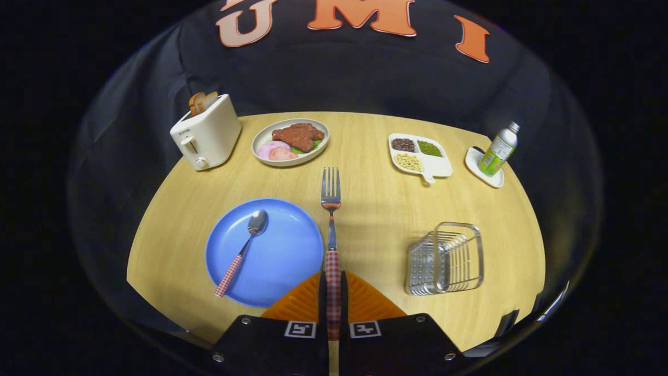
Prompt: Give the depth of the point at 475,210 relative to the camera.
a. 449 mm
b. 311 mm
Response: b

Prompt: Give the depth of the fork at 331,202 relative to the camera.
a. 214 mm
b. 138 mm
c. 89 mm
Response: a

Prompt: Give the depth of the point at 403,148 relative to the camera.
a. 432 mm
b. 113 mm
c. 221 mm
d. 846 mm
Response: a

